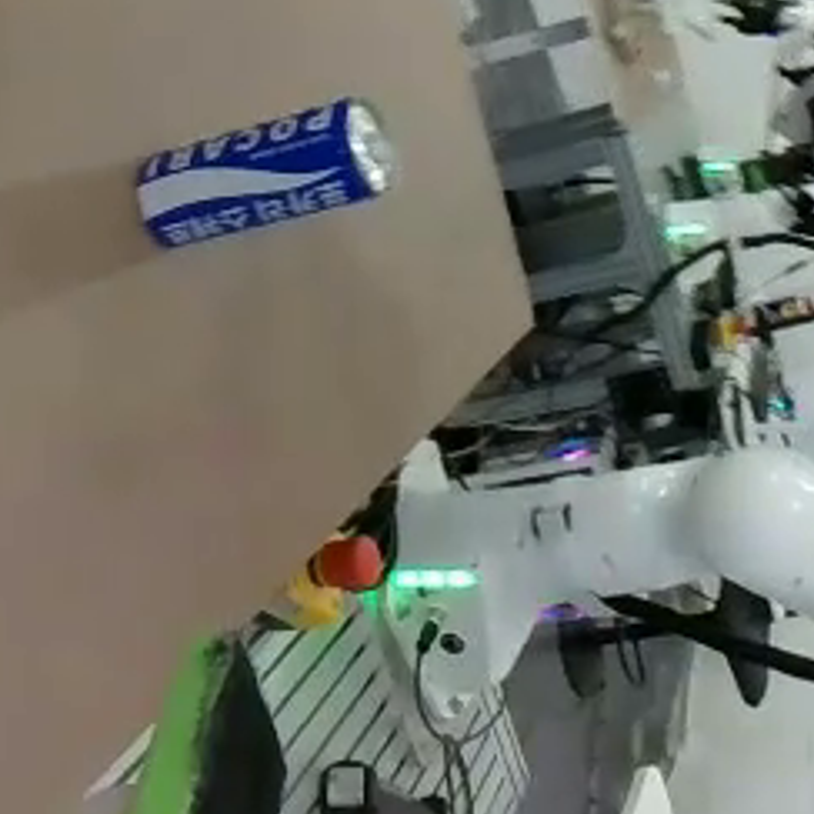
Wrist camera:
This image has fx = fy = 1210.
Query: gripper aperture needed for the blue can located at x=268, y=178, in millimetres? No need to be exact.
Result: around 49 mm
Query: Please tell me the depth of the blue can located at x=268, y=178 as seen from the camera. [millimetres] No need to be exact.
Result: around 589 mm
